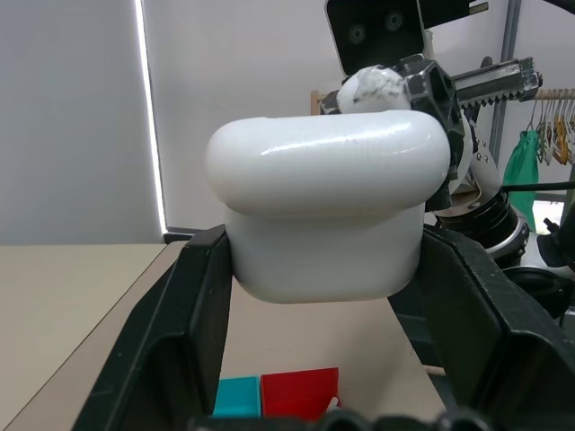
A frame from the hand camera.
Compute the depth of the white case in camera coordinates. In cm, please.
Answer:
7.2 centimeters
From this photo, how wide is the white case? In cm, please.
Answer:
4.6 centimeters
